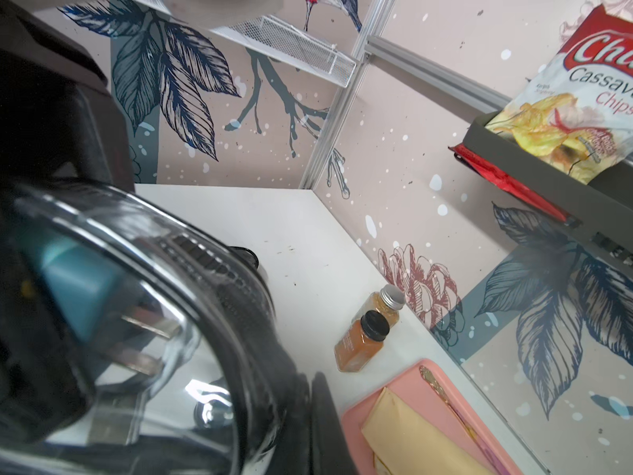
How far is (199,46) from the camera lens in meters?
0.526

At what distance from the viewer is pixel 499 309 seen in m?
0.549

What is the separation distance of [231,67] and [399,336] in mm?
651

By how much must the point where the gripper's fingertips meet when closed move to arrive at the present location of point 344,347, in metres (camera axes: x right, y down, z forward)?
(0.047, 0.117, 0.340)

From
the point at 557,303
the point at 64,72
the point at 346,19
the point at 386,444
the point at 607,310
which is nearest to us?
the point at 64,72

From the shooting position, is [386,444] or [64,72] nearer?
[64,72]

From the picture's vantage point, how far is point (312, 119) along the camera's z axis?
77.9cm

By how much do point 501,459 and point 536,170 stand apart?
1.396ft

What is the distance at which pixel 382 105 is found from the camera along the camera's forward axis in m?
0.702

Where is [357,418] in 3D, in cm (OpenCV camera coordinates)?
(5.9, 24.8, 39.5)

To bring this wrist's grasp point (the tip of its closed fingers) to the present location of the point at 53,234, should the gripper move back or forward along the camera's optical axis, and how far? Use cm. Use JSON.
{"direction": "back", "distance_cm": 3.8}

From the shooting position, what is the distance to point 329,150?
849mm

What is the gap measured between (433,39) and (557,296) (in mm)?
546

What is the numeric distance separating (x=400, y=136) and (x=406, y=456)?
1.995 ft

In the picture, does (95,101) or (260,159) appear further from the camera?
(260,159)

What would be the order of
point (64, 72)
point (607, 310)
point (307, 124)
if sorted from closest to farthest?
point (64, 72), point (607, 310), point (307, 124)

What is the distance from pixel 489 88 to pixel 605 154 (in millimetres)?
231

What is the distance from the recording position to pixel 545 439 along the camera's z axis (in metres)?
0.505

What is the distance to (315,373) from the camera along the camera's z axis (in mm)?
424

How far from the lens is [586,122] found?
354 millimetres

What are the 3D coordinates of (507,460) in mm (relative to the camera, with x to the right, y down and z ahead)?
(310, 337, 444)

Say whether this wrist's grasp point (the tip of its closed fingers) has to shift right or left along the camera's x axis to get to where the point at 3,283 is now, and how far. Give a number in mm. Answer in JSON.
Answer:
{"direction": "left", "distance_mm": 57}

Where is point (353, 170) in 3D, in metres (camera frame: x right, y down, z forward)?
(0.107, -0.187, 0.793)

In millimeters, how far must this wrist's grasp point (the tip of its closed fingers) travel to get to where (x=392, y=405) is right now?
395

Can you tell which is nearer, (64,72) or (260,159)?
(64,72)

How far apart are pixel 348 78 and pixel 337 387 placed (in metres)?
0.613

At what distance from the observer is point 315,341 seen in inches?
18.35
